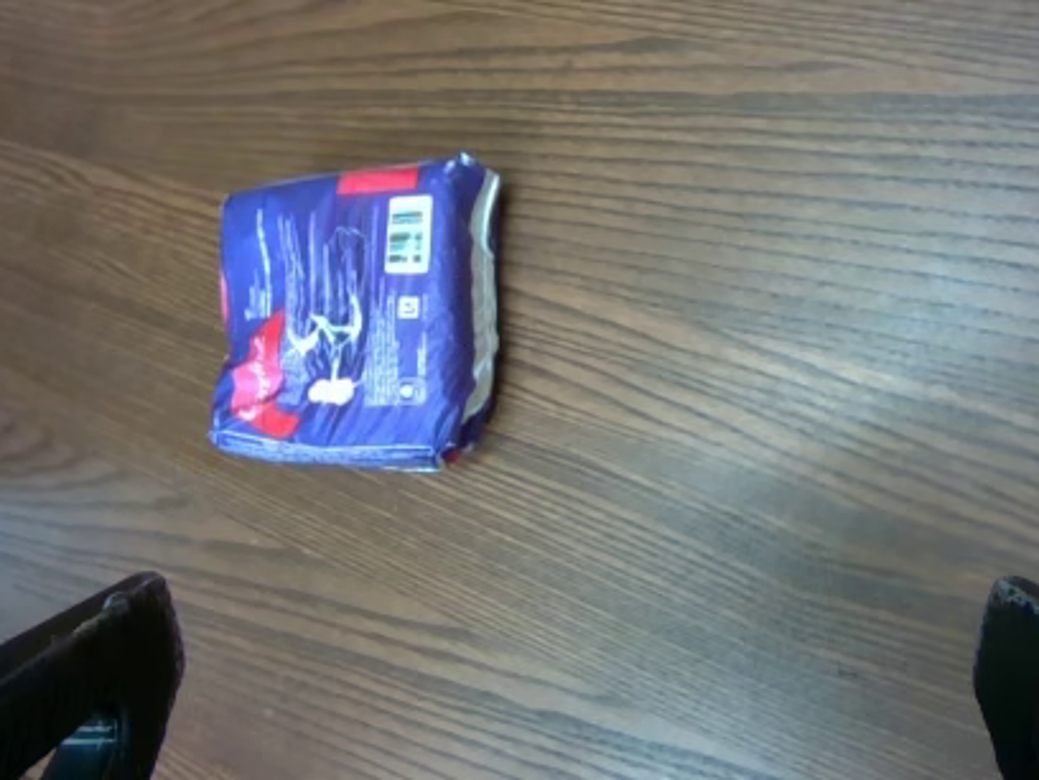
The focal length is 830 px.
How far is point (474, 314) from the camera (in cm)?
34.9
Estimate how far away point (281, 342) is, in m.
0.355
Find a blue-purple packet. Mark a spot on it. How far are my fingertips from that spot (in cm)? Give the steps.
Where the fingertips would meet: at (571, 621), depth ≈ 9.5 cm
Blue-purple packet: at (357, 279), depth ≈ 34.4 cm
Ahead = object depth - fingertip depth = 34.4 - 9.5 = 24.9 cm
Right of the fingertips ≈ -8.9 cm
Down from the fingertips ≈ -5.1 cm
Straight-line distance = √(ahead² + right² + down²) = √(24.9² + (-8.9)² + (-5.1)²) = 26.9 cm
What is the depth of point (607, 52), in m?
0.380
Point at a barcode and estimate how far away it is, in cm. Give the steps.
Location: (408, 207)
Edge pixels: (406, 274), (410, 198)
Size in pixels = √((410 - 406)² + (274 - 198)²) = 76 px
True size ≈ 3.2 cm
Depth = focal length × true size / size in pixels = 830 × 3.2 / 76 = 34.9 cm
